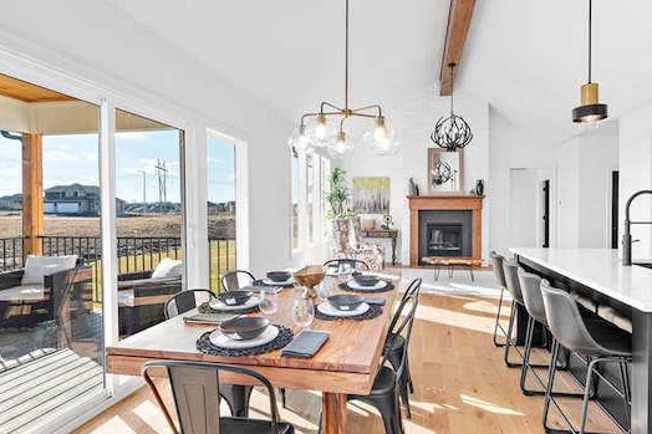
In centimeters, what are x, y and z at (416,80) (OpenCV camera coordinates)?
(160, -241, 693)

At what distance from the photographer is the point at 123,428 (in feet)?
7.89

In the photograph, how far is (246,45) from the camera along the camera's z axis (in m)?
3.51

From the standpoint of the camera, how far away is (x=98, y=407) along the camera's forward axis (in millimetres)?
2564

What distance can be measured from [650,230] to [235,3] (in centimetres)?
496

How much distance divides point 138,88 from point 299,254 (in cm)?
409

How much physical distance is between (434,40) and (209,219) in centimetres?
386

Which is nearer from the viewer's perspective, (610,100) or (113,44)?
(113,44)

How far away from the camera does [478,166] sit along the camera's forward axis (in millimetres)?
7526

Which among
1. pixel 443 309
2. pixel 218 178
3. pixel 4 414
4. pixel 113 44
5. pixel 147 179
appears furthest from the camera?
pixel 443 309

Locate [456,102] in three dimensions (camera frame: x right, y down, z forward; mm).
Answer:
(2528, -2216, 7585)

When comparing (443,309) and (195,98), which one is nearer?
(195,98)

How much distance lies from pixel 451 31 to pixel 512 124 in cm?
393

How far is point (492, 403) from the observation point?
100 inches

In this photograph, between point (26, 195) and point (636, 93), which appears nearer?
point (26, 195)

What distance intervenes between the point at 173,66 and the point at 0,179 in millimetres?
1493

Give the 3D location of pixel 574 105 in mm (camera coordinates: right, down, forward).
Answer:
(3319, -1496, 5123)

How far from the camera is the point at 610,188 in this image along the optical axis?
20.5 ft

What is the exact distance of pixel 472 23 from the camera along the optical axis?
4796 mm

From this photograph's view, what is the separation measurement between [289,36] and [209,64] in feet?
2.44

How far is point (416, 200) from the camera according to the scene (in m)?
7.66

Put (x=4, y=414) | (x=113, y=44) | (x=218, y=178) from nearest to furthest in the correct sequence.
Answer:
(x=4, y=414)
(x=113, y=44)
(x=218, y=178)

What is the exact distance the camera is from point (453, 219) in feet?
25.3
